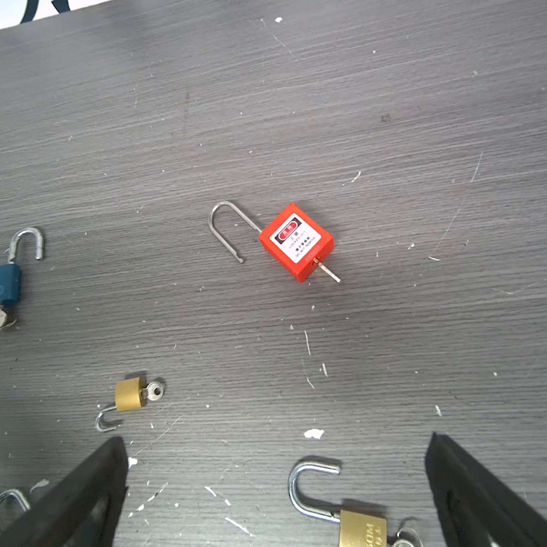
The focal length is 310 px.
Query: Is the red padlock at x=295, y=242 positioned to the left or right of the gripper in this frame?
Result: right
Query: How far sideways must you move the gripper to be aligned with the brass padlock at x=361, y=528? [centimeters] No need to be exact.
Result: 5 right
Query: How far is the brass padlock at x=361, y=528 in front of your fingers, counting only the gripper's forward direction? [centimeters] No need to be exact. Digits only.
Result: 4
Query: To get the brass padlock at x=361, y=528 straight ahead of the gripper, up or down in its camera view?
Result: down
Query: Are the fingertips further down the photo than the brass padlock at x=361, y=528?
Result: no
